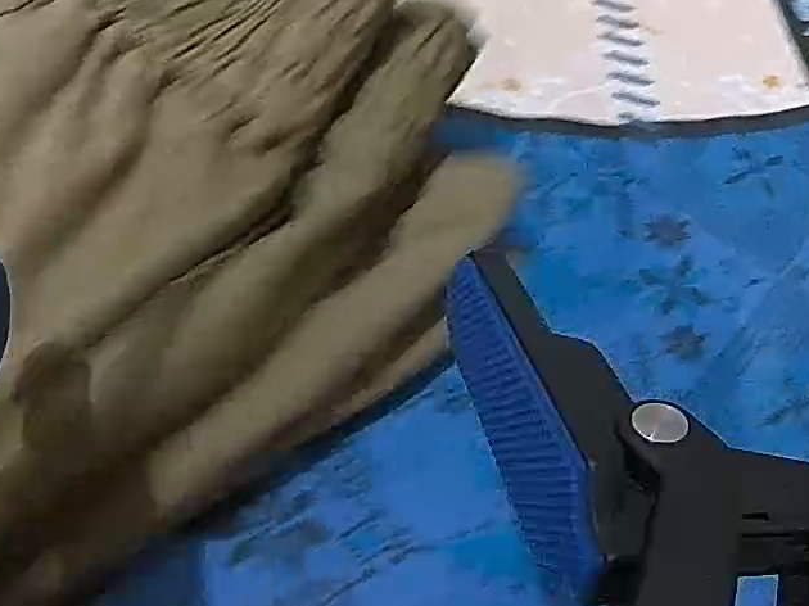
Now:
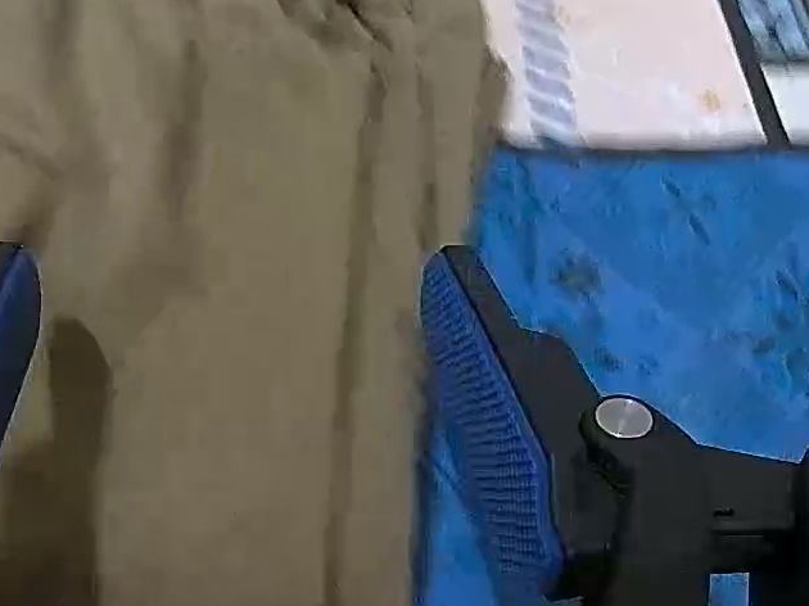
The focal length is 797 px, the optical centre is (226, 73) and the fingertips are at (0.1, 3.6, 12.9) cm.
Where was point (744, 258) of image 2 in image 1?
[807, 207]
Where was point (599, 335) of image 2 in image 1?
[688, 279]
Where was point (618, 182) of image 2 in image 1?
[697, 153]
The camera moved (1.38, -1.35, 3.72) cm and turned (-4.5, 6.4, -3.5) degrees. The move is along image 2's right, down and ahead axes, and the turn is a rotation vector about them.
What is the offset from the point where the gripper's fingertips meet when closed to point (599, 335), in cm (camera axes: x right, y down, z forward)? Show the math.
In image 1: (688, 279)
Lens distortion: large, but it has little effect on this depth
Corrected for the turn = (688, 279) rotated by (4.5, -6.4, 3.5) degrees = (559, 227)
Parallax in y = 227 - 335 = -108 px
Pixels from centre = 227 - 73 = 154 px
Depth = (focal length * move down - pixels from centre * move ahead) / parallax = (797 * (-1.35) - 154 * 3.72) / (-108) = (-1075.95 - 572.88) / (-108) = -1648.83 / (-108) = 15.3 cm
Right of the camera: about 8.1 cm
Down from the camera: about 5.7 cm
Offset = (right, down, depth) - fingertips = (8.1, 5.7, 15.3) - (0.1, 3.6, 12.9) = (8.0, 2.1, 2.4) cm
Between the fingers? no
